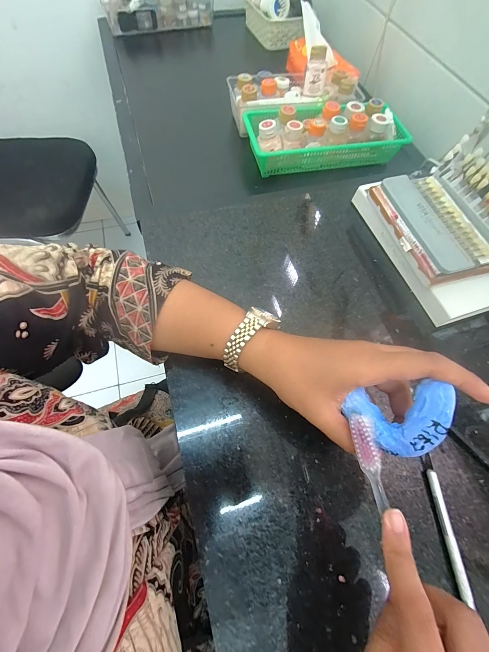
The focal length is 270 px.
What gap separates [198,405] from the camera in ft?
0.890

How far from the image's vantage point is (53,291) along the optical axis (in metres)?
0.228

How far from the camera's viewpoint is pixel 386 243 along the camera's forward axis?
36.1cm

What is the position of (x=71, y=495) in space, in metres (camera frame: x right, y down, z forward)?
(-0.101, 0.099, 0.158)

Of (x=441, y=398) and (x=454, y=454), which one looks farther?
(x=454, y=454)

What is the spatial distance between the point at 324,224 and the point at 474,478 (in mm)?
332

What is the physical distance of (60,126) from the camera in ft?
3.445

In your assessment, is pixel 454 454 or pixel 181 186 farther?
pixel 181 186

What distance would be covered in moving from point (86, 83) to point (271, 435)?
4.673 feet

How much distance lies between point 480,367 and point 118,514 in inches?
14.81

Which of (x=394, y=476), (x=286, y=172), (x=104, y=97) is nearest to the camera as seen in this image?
(x=394, y=476)

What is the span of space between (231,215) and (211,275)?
10.5 cm

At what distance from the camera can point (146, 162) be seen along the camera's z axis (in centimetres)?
105.3

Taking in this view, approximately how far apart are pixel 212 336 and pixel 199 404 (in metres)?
0.086

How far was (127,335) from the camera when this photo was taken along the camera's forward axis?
254mm

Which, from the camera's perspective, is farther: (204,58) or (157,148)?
(157,148)

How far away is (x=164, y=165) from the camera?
1.081m

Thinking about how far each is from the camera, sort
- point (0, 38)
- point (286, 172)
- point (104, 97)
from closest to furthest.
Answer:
1. point (286, 172)
2. point (0, 38)
3. point (104, 97)

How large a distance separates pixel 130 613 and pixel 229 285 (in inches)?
11.15

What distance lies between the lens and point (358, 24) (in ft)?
2.870

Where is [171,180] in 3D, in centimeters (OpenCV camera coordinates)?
(-30.5, -61.2, 112.5)

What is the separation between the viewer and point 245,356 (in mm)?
219

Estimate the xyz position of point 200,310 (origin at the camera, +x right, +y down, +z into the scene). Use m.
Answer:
(-0.039, -0.014, 0.234)
